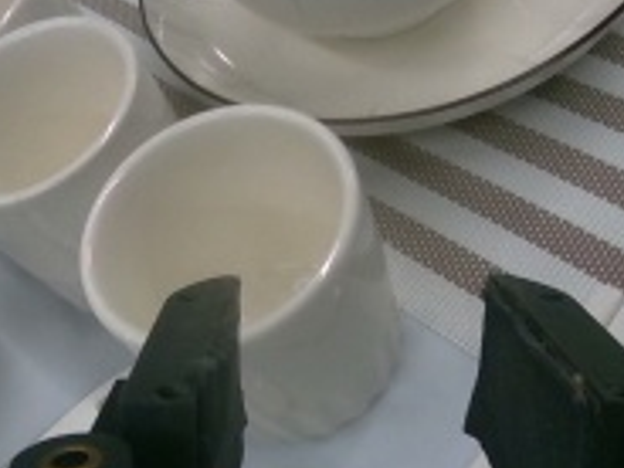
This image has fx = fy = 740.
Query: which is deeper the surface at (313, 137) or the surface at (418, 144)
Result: The surface at (418, 144)
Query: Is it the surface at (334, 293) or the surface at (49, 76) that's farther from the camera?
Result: The surface at (49, 76)
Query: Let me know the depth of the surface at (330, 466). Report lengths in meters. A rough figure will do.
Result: Approximately 0.19 m
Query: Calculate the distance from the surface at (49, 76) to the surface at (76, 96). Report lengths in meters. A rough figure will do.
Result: Approximately 0.01 m
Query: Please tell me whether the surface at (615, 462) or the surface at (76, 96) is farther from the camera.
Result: The surface at (76, 96)
